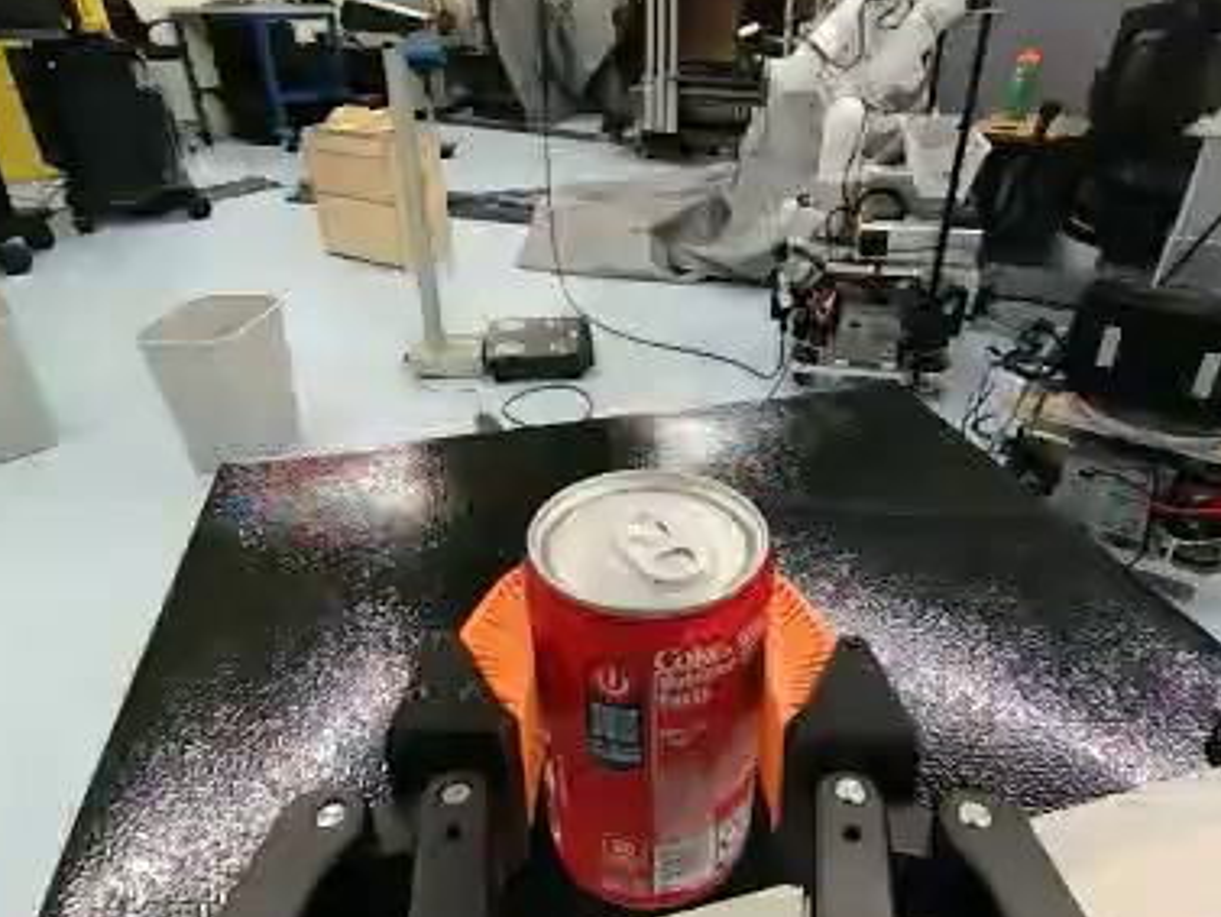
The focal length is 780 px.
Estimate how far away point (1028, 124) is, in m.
2.594
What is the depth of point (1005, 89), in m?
3.019
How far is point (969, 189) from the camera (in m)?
2.202
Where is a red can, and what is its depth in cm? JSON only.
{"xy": [646, 558], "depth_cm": 17.1}
